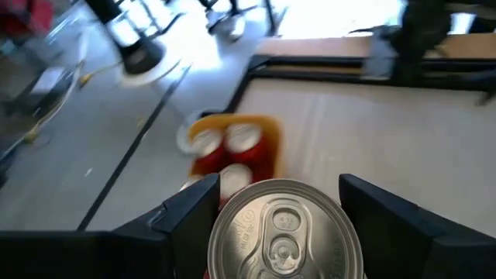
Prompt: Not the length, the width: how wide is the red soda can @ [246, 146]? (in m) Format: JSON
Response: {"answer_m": 0.068}

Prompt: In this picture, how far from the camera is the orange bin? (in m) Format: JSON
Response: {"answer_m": 0.465}

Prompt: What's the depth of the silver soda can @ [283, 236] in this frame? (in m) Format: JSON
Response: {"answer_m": 0.088}

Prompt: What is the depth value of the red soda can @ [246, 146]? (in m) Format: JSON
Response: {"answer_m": 0.403}

